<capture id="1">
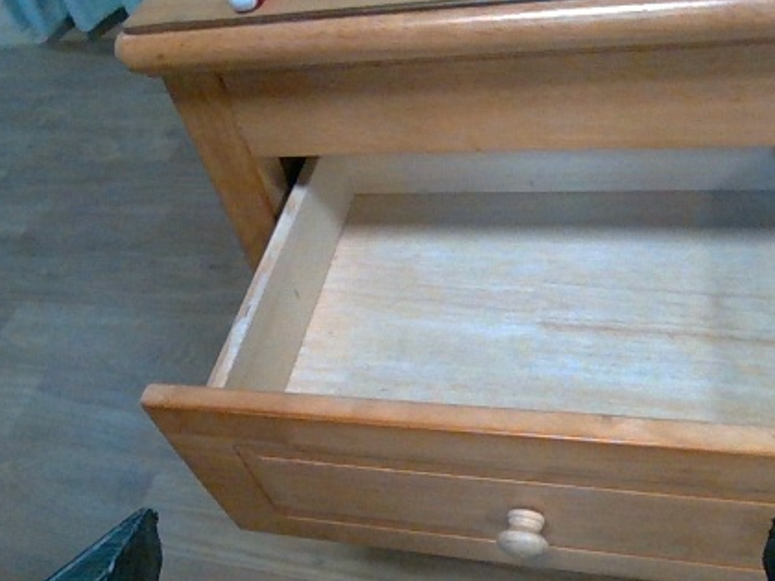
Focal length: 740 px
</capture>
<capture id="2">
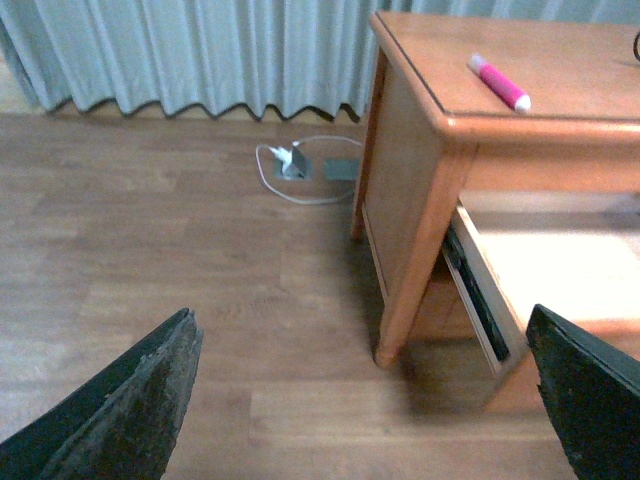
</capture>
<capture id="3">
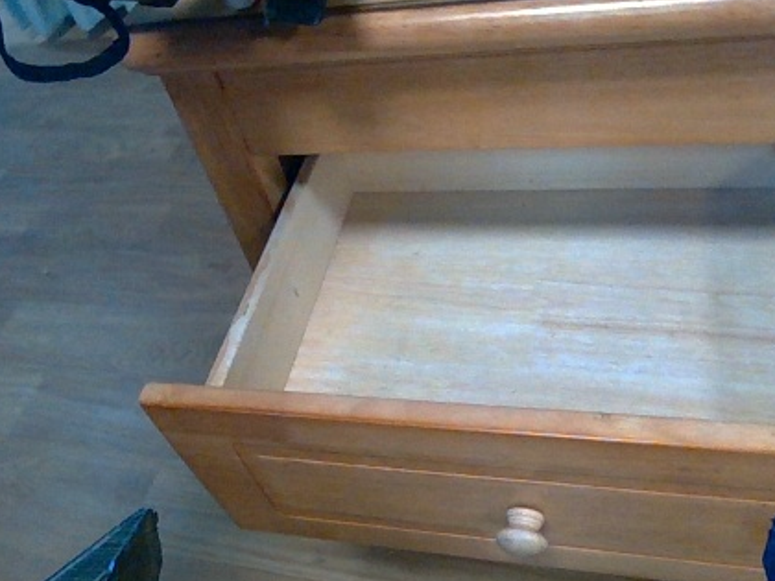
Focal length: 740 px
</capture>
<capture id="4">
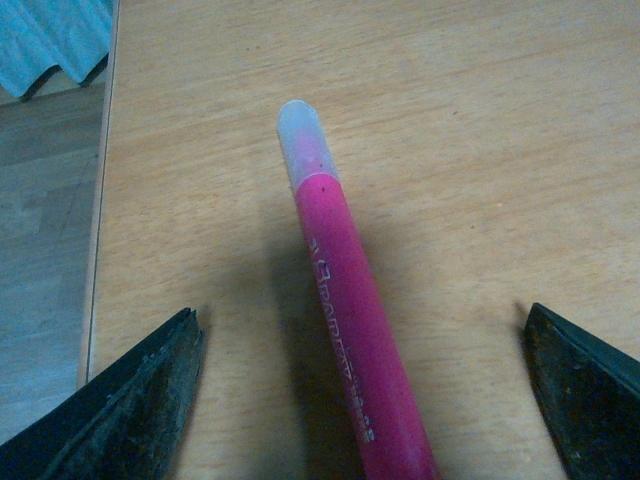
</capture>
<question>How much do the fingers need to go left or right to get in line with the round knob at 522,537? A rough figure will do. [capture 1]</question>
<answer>55 mm right</answer>
